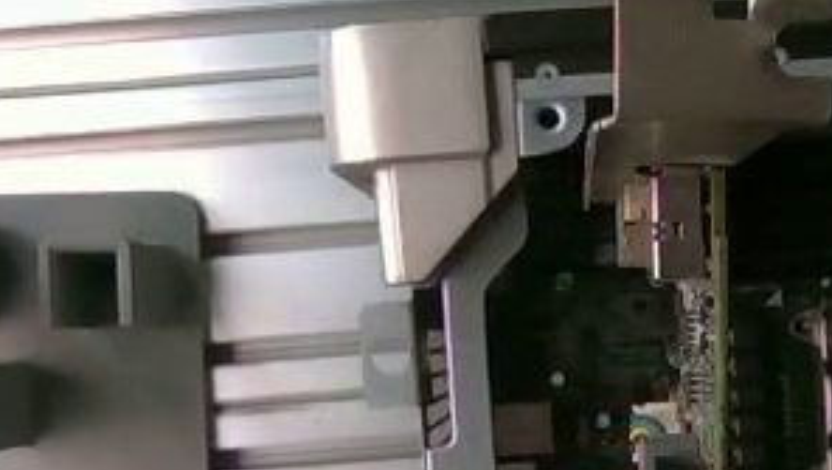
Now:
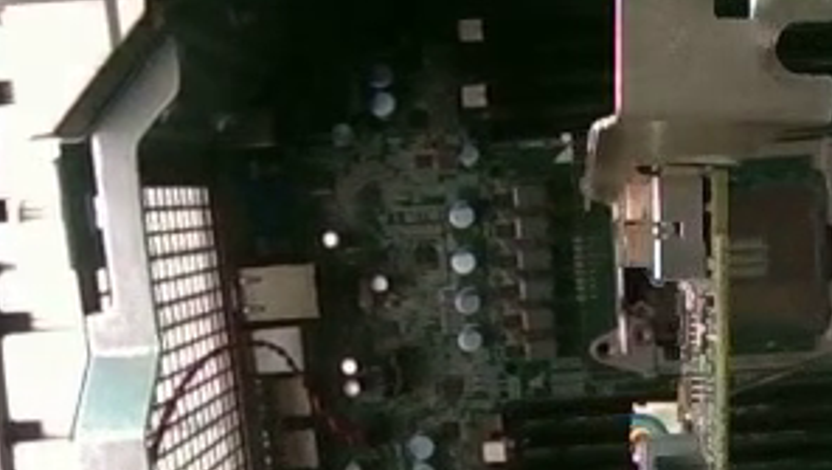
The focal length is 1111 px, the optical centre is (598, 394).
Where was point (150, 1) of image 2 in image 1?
[522, 161]
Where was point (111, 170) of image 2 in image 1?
[459, 313]
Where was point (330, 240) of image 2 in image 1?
[557, 380]
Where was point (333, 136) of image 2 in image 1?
[555, 282]
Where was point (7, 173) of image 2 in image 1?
[233, 317]
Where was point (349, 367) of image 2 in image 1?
out of view
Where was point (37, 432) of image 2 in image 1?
out of view
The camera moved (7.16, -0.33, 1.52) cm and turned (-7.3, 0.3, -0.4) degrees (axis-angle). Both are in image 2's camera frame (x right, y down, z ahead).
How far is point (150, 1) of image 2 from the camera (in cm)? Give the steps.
In image 1: (522, 161)
Lens distortion: small
Corrected for the turn = (522, 161) rotated by (7.3, -0.3, 0.4) degrees = (515, 8)
Disparity in x = 515 − 150 = 365 px
Pixels from centre = 515 − 598 = -83 px
Depth = (focal length × move right − pixels from centre × move ahead) ÷ disparity = (1111 × 7.16 − (-83) × 1.52) ÷ 365 = (7954.76 − (-126.16)) ÷ 365 = 8080.92 ÷ 365 = 22.1 cm
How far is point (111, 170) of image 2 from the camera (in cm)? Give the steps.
In image 1: (459, 313)
Lens distortion: small
Corrected for the turn = (459, 313) rotated by (7.3, -0.3, 0.4) degrees = (452, 167)
Disparity in x = 452 − 111 = 341 px
Pixels from centre = 452 − 598 = -146 px
Depth = (focal length × move right − pixels from centre × move ahead) ÷ disparity = (1111 × 7.16 − (-146) × 1.52) ÷ 341 = (7954.76 − (-221.92)) ÷ 341 = 8176.68 ÷ 341 = 24.0 cm
